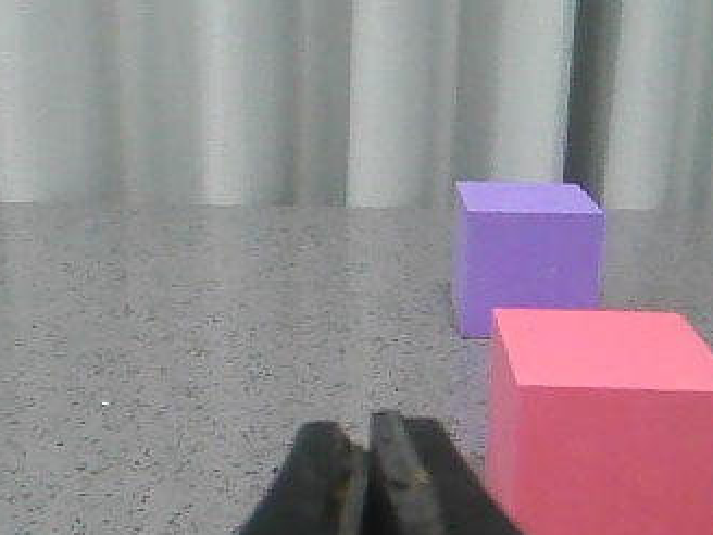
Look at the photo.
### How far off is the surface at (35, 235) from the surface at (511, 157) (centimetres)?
30.2 centimetres

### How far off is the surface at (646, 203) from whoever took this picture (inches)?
28.1 inches

